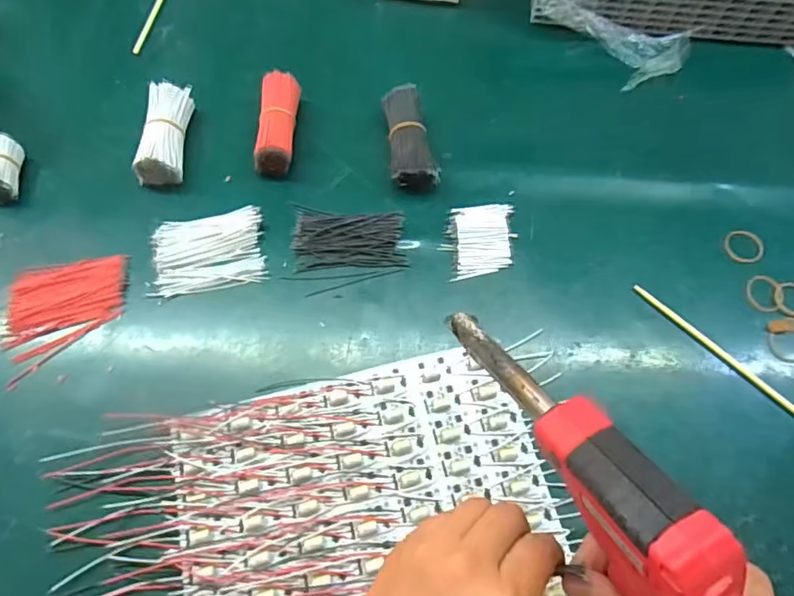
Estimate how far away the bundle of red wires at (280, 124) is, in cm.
48.3
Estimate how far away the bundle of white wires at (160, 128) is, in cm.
47.3
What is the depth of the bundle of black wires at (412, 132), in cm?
47.8
